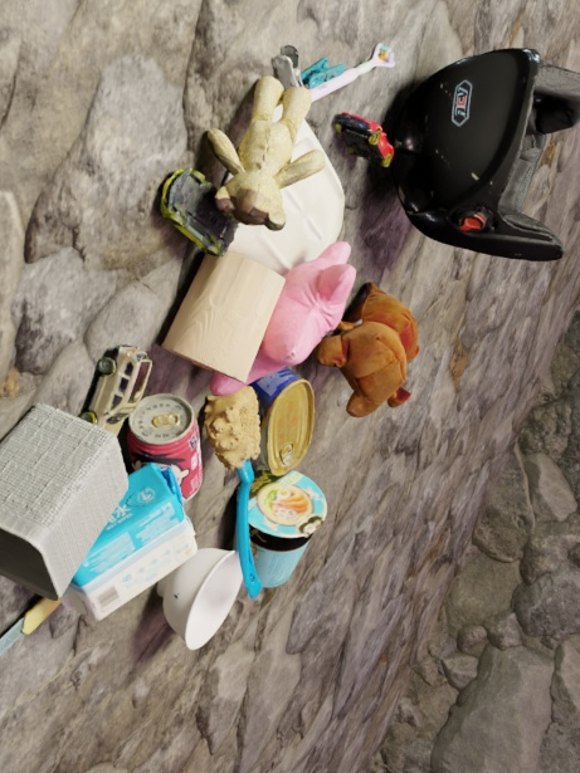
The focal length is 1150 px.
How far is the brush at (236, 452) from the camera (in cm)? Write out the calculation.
Opposite edges: (232, 392), (250, 598)
Actual span parallel to the image plane ≈ 22.2 cm
Apparent span = √((250 - 232)² + (598 - 392)²) = 207 px
Depth = focal length · actual span / apparent span = 1150 · 22.2 / 207 = 123.3 cm
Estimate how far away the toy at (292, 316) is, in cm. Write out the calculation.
Opposite edges: (339, 241), (231, 393)
Actual span parallel to the image plane ≈ 18.3 cm
Apparent span = √((339 - 231)² + (393 - 241)²) = 186 px
Depth = focal length · actual span / apparent span = 1150 · 18.3 / 186 = 113.1 cm
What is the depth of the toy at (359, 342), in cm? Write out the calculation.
Opposite edges: (415, 319), (346, 411)
Actual span parallel to the image plane ≈ 14.4 cm
Apparent span = √((415 - 346)² + (411 - 319)²) = 115 px
Depth = focal length · actual span / apparent span = 1150 · 14.4 / 115 = 144.0 cm
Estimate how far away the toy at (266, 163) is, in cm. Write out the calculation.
Opposite edges: (271, 76), (271, 230)
Actual span parallel to the image plane ≈ 13.4 cm
Apparent span = 230 - 76 = 154 px
Depth = focal length · actual span / apparent span = 1150 · 13.4 / 154 = 100.1 cm
